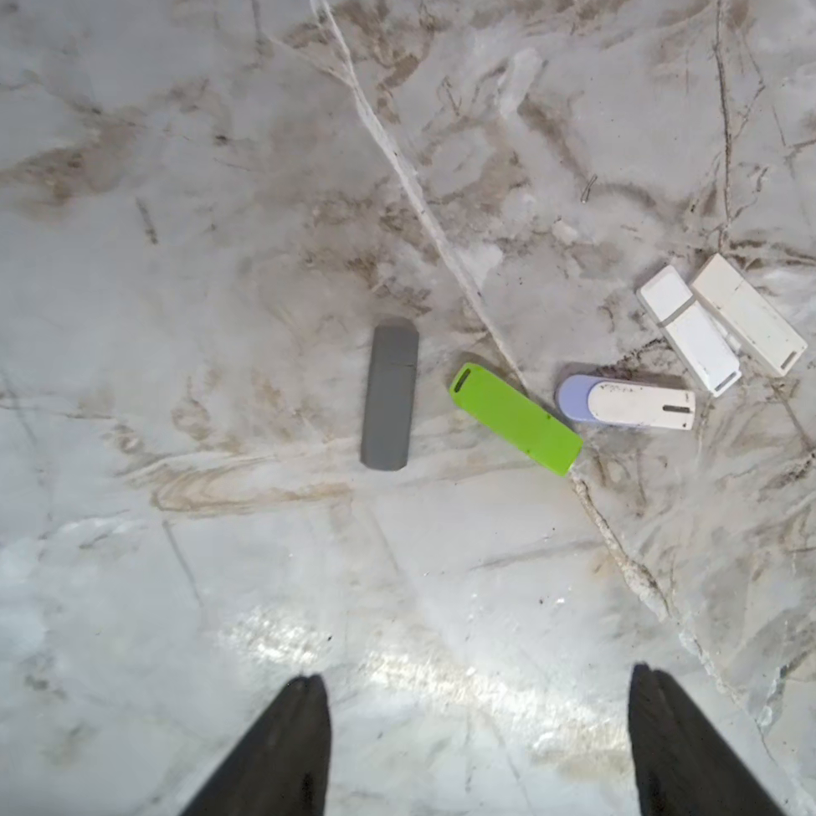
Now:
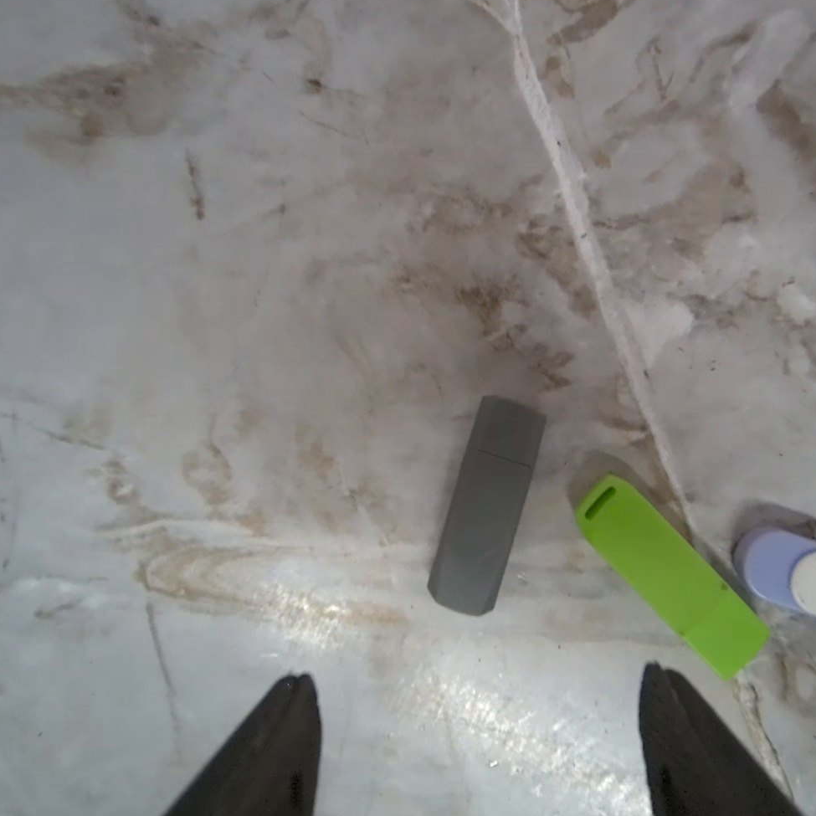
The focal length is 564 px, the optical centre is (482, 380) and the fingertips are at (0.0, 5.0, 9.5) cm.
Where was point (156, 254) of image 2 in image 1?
[126, 274]
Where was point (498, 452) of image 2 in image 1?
[391, 361]
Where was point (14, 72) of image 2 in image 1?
out of view
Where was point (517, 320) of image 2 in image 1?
[389, 274]
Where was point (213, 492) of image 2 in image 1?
[198, 431]
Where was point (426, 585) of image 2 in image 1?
[359, 462]
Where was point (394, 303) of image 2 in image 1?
[304, 277]
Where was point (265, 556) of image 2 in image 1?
[244, 467]
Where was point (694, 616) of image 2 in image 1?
[534, 439]
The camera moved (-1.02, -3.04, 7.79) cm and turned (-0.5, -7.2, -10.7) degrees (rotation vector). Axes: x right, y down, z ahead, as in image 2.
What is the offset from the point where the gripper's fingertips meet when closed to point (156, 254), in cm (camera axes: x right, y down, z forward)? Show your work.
Match in image 1: (126, 274)
Lens distortion: small
Without the rotation = (126, 274) rotated by (0.5, 7.2, 10.7) degrees = (241, 222)
Disparity in x = 241 - 156 = 85 px
Pixels from centre = 241 - 482 = -241 px
Depth = (focal length * move right - pixels from centre * move ahead) / disparity = (564 * (-1.02) - (-241) * 7.79) / 85 = (-575.28 - (-1877.39)) / 85 = 1302.11 / 85 = 15.3 cm
Right of the camera: about -8.9 cm
Down from the camera: about -3.2 cm
From the fingertips = (right, down, depth) - fingertips = (-8.9, -3.2, 15.3) - (0.0, 5.0, 9.5) = (-8.9, -8.2, 5.8) cm
If I closed now, would that point be between the fingertips? no
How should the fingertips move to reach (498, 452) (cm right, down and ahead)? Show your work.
Match in image 1: (391, 361)
Lens distortion: small
Without the rotation = (391, 361) rotated by (0.5, 7.2, 10.7) degrees = (468, 347)
Disparity in y = 347 - 452 = -105 px
Pixels from centre = 347 - 380 = -33 px
Depth = (focal length * move down - pixels from centre * move ahead) / disparity = (564 * (-3.04) - (-33) * 7.79) / (-105) = (-1714.56 - (-257.07)) / (-105) = -1457.49 / (-105) = 13.9 cm
Right of the camera: about 0.4 cm
Down from the camera: about 1.6 cm
From the fingertips = (right, down, depth) - fingertips = (0.4, 1.6, 13.9) - (0.0, 5.0, 9.5) = (0.4, -3.4, 4.4) cm
If I closed now, would that point be between the fingertips? no
